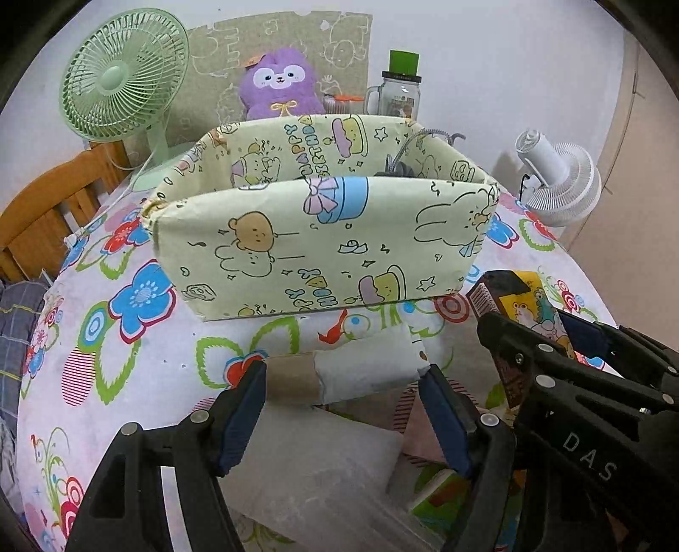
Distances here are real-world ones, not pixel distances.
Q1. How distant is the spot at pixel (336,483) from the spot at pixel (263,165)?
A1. 25.4 cm

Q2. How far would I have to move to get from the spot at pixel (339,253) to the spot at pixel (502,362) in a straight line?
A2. 10.1 cm

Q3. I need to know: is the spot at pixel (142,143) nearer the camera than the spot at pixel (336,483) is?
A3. no

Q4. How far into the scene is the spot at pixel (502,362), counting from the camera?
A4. 10.9 cm

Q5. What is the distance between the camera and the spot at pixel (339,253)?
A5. 13.3 cm

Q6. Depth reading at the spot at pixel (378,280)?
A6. 15.7 cm

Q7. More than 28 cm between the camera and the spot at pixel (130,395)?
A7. no

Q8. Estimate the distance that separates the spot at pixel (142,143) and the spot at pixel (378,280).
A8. 61.7 cm

